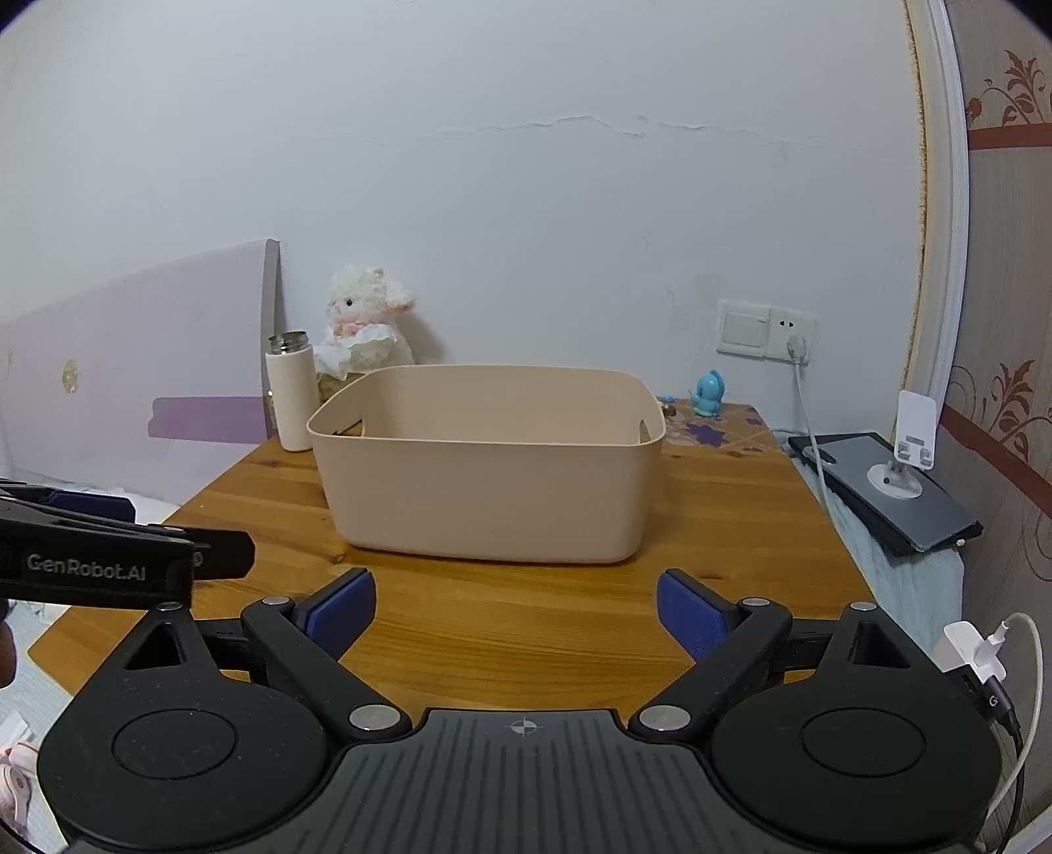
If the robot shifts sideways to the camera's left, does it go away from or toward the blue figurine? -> away from
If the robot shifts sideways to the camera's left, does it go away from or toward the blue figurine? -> away from
